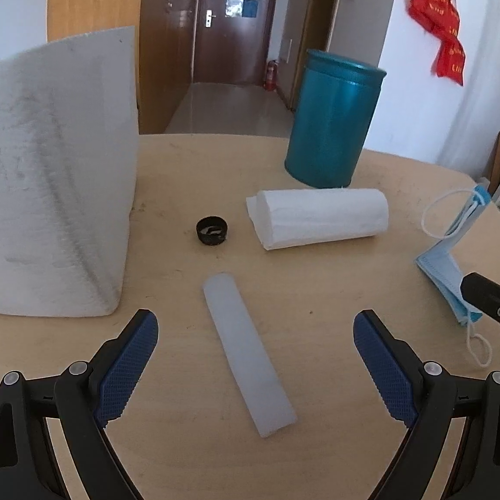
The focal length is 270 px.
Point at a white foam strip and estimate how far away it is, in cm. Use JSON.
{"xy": [271, 409], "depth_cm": 12.6}
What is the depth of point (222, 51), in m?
3.012
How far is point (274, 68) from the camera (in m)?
3.106
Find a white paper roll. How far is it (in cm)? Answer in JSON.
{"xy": [300, 217], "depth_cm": 19.9}
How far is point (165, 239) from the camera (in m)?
0.210
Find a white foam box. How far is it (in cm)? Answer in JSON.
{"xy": [34, 244], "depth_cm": 9.5}
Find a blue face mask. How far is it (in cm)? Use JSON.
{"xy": [438, 262], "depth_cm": 21.1}
